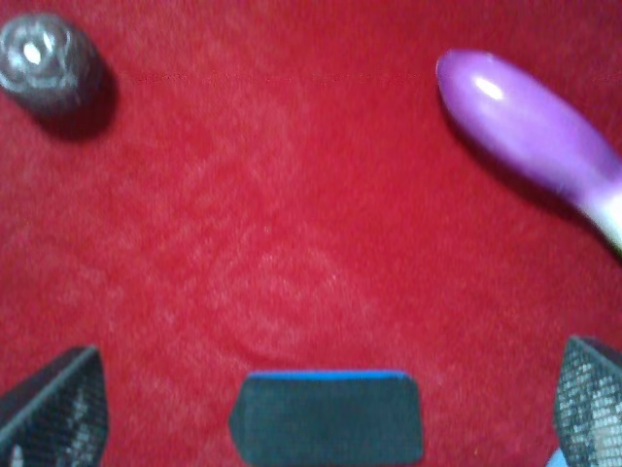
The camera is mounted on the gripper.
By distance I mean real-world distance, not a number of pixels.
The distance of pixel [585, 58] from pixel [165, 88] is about 274 mm.
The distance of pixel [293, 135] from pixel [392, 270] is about 109 mm.
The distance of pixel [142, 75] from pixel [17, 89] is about 77 mm.
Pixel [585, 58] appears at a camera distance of 393 mm.
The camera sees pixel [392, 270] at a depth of 390 mm.
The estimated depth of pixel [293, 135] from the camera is 384 mm.
